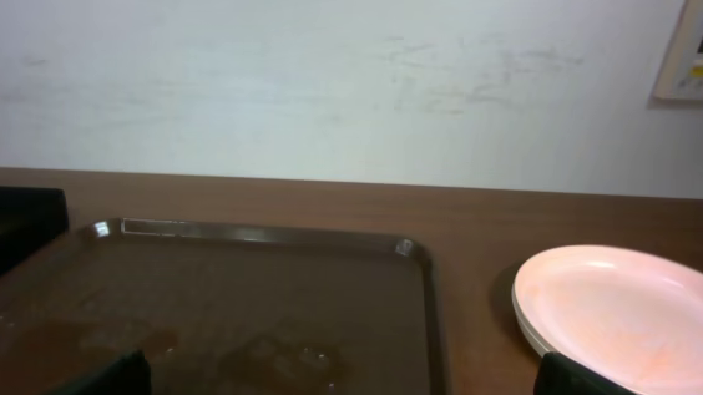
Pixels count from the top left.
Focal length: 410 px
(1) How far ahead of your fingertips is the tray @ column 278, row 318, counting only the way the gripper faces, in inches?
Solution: 8.6 inches
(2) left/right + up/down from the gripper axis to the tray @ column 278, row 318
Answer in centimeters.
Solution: left by 5.6 centimeters / down by 15.4 centimeters
